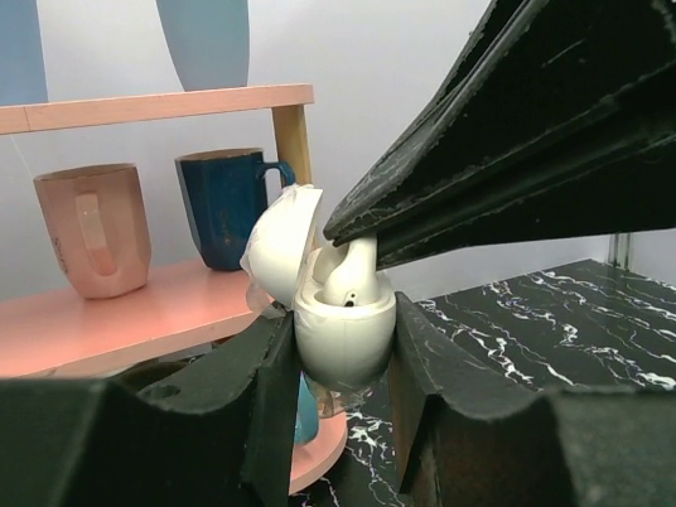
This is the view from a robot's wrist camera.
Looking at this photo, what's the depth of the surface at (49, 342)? 0.366 metres.
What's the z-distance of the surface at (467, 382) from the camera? 0.082 metres.
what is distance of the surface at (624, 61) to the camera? 0.068 metres.
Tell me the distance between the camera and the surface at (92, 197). 0.388 metres.
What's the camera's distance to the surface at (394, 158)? 0.111 metres.
